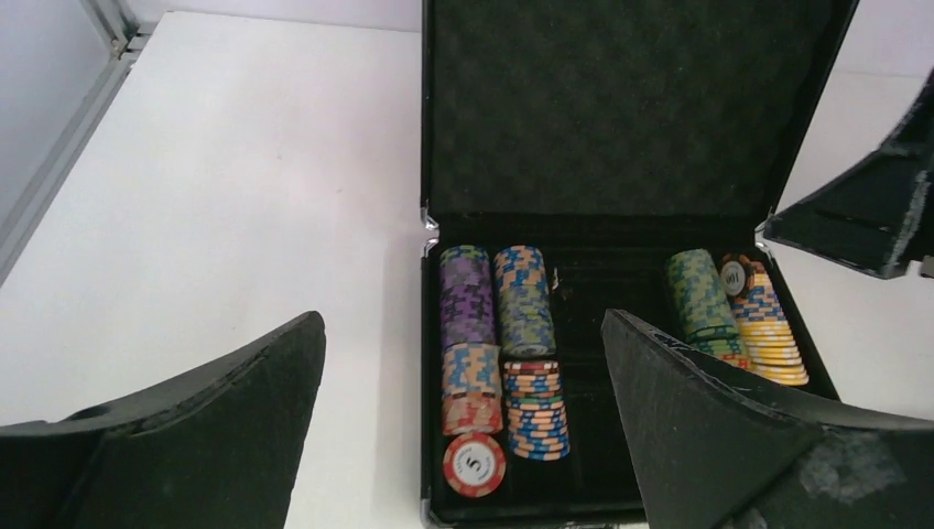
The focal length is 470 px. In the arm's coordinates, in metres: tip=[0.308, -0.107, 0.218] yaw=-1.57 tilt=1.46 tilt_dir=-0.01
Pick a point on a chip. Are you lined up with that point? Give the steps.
Chip: at (475, 457)
Going straight down, the gripper lands at: (437, 450)
Offset right in the picture ≈ 0.025 m
Offset up in the picture ≈ -0.003 m
Picture right, in the arm's axes = (cos(yaw), sin(yaw)) = (cos(-1.57), sin(-1.57)) = (0.001, -1.000)
Picture up, in the arm's axes = (-sin(yaw), cos(yaw)) = (1.000, 0.001)
Move = offset right · picture right + offset up · picture up = 0.025 · (0.001, -1.000) + (-0.003) · (1.000, 0.001) = (-0.003, -0.025) m
Goal = tip + move = (0.308, -0.107) + (-0.003, -0.025) = (0.305, -0.132) m
Length of the move = √((-0.003)² + (-0.025)²) = 0.025 m
Lined up (within 0.02 m)? 0.025 ≥ 0.02, so no
